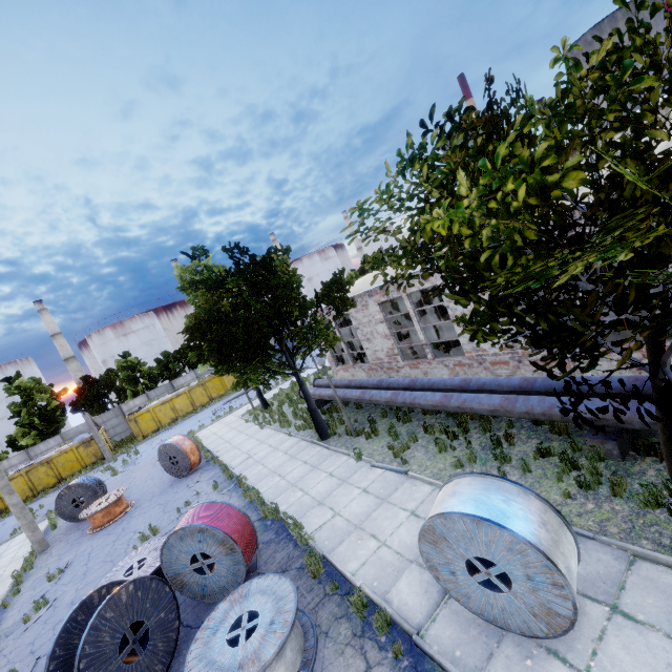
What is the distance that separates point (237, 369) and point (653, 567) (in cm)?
1072

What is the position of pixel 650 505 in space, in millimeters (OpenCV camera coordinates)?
(5323, 2870, 5688)

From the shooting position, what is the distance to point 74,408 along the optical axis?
39.1 meters

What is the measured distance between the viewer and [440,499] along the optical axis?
17.6 feet

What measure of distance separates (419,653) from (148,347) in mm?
72815

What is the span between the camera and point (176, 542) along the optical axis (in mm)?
7840

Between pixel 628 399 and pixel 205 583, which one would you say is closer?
pixel 628 399

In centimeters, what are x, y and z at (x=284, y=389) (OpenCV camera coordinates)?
(-398, 406, 2570)

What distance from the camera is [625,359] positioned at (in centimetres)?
270

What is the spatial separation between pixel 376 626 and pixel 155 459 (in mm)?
22502

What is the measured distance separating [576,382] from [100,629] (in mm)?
8707

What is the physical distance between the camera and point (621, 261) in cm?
266

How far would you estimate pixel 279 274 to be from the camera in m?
14.1

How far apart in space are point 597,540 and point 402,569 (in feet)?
11.4

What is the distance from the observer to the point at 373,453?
457 inches

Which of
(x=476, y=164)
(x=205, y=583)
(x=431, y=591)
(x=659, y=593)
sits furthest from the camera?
(x=205, y=583)

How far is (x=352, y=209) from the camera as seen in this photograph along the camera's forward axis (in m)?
3.30

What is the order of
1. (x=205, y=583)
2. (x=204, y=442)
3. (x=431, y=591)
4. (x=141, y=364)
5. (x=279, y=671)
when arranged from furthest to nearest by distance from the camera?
(x=141, y=364)
(x=204, y=442)
(x=205, y=583)
(x=431, y=591)
(x=279, y=671)

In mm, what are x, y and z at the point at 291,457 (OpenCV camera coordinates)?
(-1883, 5118, 14180)

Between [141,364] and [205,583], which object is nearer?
[205,583]

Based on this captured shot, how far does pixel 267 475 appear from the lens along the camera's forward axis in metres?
13.5

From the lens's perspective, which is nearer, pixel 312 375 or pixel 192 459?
pixel 192 459

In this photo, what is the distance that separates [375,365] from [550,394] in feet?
33.6
